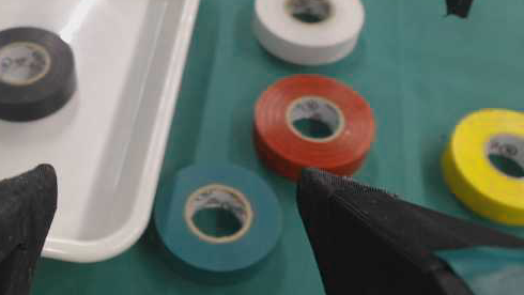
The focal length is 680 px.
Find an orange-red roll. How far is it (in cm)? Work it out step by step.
Position in the image: (316, 97)
Edge pixels: (255, 127), (374, 127)
Apparent span = 374 - 255 = 119 px
Real span: about 7.3 cm
Distance = focal length * real span / apparent span = 680 * 7.3 / 119 = 41.7 cm
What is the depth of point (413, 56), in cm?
47.4
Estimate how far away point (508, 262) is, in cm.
9.8
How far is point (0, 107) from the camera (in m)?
0.409
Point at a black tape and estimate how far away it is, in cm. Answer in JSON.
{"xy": [21, 68], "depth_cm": 44.4}
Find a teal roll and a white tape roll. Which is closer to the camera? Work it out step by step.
Teal roll: at (206, 255), depth: about 35.3 cm
White tape roll: at (308, 17), depth: about 48.6 cm
Depths: 35.3 < 48.6
Closer: teal roll
